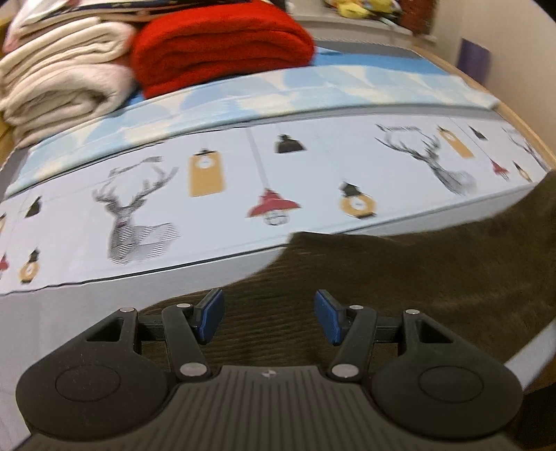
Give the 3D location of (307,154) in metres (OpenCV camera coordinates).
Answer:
(0.072, -0.150, 0.482)

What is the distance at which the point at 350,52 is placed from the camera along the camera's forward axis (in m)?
0.915

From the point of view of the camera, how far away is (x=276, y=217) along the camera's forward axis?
392 millimetres

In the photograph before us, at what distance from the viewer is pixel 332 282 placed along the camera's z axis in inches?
12.31

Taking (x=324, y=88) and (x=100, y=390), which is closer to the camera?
(x=100, y=390)

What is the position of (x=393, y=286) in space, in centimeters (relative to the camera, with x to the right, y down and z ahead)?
(16.1, 7.1, 30.6)

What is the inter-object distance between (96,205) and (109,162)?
13.4 centimetres

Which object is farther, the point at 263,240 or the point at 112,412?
the point at 263,240

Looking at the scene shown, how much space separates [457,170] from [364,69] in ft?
1.766

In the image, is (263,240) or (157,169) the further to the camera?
(157,169)

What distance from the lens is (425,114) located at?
0.598 meters

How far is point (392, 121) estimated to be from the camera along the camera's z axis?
1.847 feet

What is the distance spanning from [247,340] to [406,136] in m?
0.560

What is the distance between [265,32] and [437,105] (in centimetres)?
59.0

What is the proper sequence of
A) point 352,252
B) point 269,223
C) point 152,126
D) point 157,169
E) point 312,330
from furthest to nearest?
point 152,126 > point 157,169 > point 269,223 > point 352,252 > point 312,330

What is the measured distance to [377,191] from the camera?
0.422 m

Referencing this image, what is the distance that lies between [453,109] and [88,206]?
1.079m

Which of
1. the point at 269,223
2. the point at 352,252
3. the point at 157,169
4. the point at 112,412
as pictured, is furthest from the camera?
the point at 157,169

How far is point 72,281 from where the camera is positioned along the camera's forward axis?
12.76 inches

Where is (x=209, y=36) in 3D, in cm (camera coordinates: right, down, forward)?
(-17.6, -55.7, 56.6)

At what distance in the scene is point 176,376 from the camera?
57 millimetres

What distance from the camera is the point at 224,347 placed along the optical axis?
10.15 inches

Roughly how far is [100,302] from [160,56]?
67.5 centimetres
